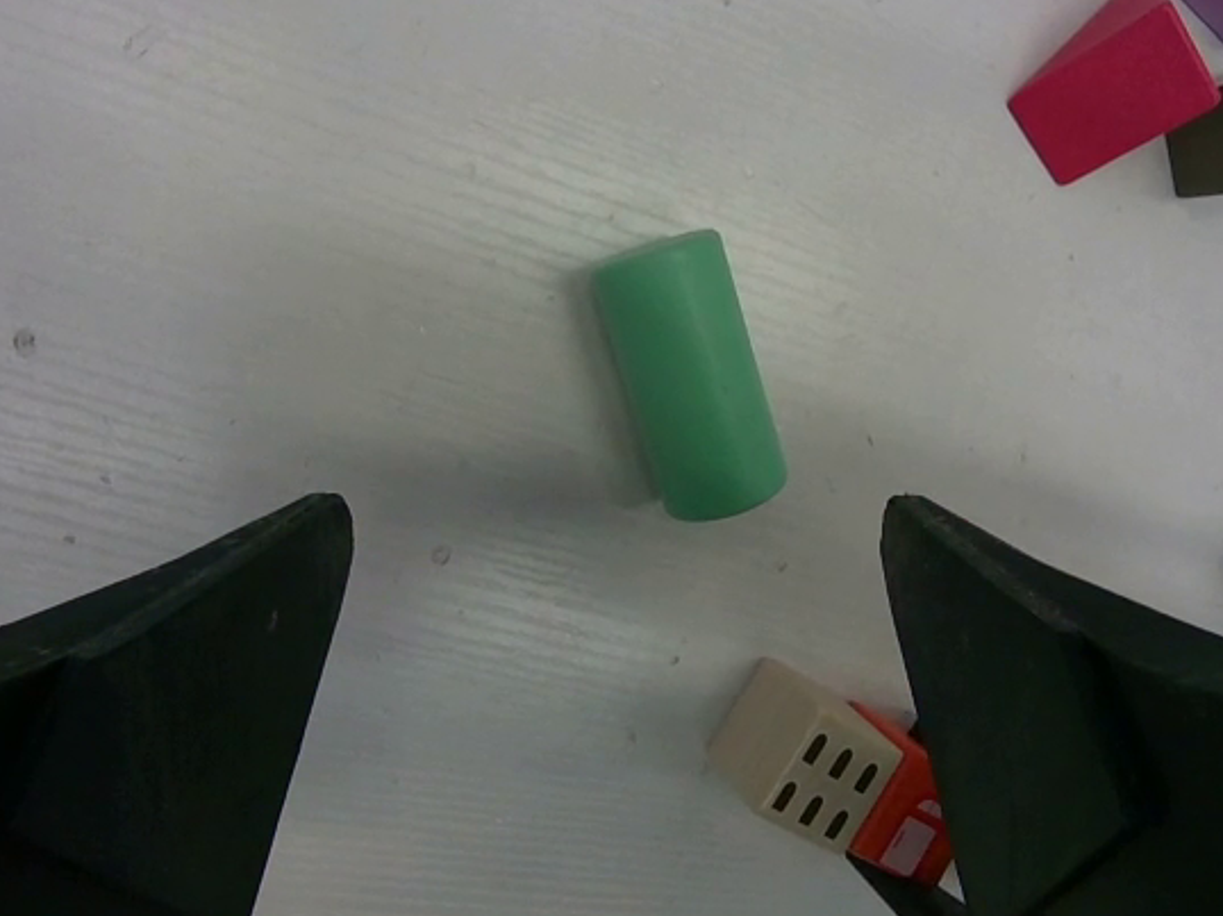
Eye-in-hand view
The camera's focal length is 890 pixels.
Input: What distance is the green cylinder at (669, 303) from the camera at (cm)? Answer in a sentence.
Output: From where the picture was taken, the green cylinder at (669, 303) is about 17.8 cm away.
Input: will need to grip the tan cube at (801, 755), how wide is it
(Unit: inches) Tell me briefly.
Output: For the tan cube at (801, 755), the width is 1.5 in.
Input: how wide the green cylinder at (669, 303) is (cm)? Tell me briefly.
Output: In reality, the green cylinder at (669, 303) is 2.7 cm wide.
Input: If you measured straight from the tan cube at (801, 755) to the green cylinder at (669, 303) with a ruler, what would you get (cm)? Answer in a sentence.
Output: The segment joining the tan cube at (801, 755) and the green cylinder at (669, 303) has a length of 10.6 cm.
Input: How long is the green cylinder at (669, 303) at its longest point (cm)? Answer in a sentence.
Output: Measured end to end, the green cylinder at (669, 303) is approximately 5.8 cm.
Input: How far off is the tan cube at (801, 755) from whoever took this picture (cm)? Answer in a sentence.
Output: In this image, the depth of the tan cube at (801, 755) is roughly 20.0 cm.
